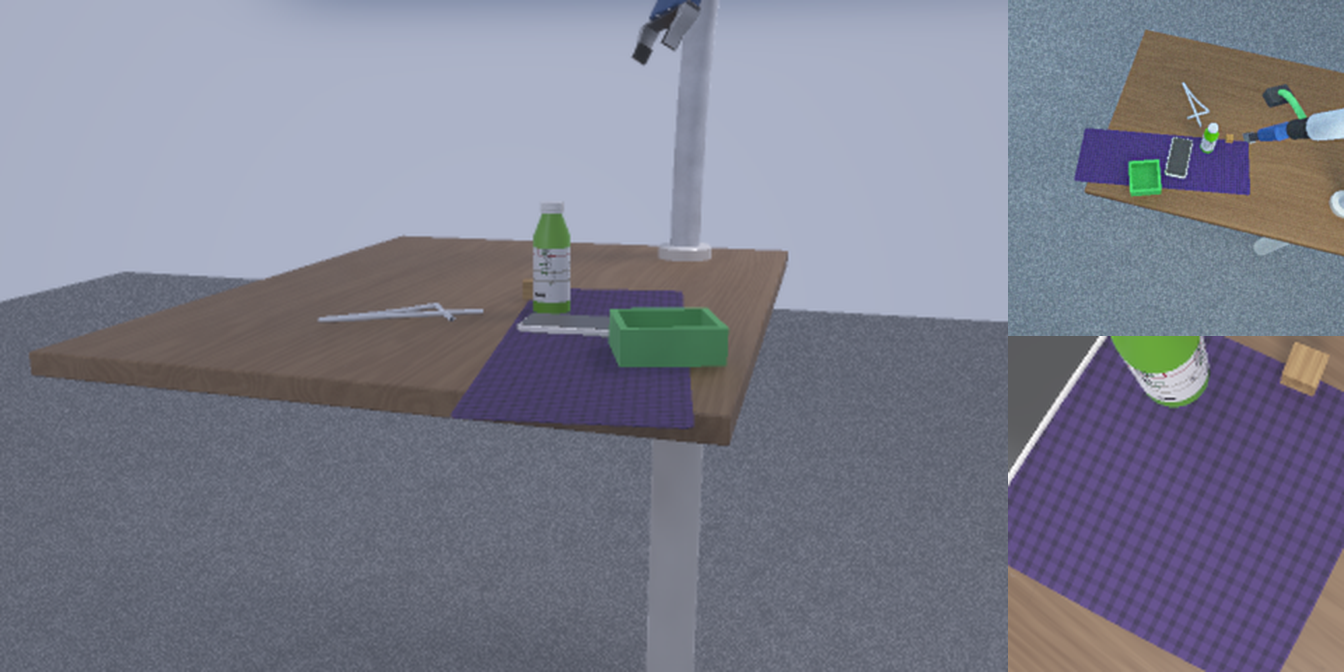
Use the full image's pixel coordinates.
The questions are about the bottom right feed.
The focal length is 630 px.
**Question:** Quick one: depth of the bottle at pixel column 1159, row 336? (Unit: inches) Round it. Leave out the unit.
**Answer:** 12

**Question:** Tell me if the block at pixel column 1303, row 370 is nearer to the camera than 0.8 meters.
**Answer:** Yes

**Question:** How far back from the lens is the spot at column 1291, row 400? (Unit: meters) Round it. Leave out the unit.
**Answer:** 0.41

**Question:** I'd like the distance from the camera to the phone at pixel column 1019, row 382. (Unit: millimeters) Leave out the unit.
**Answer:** 424

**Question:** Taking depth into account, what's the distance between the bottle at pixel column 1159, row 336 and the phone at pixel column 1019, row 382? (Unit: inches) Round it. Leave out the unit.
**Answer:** 6

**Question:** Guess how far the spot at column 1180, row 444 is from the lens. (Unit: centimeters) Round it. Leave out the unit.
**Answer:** 42

